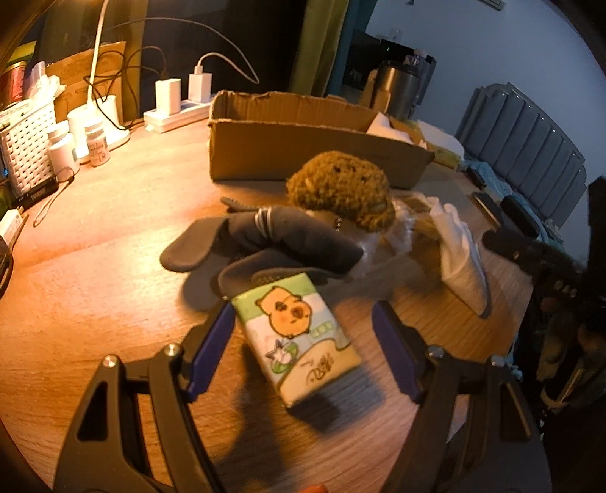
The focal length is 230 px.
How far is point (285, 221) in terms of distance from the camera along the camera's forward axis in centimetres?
13.9

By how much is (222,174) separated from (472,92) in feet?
7.26

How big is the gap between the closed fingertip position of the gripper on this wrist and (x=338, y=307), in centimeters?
3.4

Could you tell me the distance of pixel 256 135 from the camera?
7.17 inches

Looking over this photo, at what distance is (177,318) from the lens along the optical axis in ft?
0.40

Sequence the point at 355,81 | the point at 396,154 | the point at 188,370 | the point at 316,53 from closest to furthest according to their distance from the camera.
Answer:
the point at 188,370 → the point at 396,154 → the point at 316,53 → the point at 355,81

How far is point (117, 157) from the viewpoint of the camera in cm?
22.5

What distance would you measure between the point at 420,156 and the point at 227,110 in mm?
250

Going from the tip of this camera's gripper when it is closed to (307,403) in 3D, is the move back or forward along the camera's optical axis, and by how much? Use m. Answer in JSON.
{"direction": "back", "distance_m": 0.024}

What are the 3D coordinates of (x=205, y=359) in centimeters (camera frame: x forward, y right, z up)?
(7.3, -3.6, -4.2)

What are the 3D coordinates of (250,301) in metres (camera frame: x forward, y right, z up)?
(0.116, -0.026, -0.029)

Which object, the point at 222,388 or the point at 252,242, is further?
the point at 252,242

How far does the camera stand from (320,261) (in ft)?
0.49

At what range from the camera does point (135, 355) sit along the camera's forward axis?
9.9 cm

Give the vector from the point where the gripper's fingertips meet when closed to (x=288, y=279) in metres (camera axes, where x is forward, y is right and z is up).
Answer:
(0.000, -0.007, 0.015)

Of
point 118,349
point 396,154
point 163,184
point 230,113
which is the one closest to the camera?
point 118,349

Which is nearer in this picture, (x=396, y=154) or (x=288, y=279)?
(x=288, y=279)

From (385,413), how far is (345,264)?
0.10 meters

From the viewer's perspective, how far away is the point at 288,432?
0.305 feet

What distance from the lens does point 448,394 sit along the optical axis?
0.161ft

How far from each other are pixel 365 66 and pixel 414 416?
6.074 ft

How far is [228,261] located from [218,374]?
0.261 ft

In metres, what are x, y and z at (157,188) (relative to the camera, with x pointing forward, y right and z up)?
(0.198, -0.146, 0.057)

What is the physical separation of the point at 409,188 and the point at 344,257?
0.20 metres

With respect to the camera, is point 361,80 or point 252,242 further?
point 361,80

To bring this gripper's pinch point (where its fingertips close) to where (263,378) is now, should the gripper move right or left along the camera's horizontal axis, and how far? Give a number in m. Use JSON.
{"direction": "left", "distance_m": 0.021}

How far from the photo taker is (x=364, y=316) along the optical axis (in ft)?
0.49
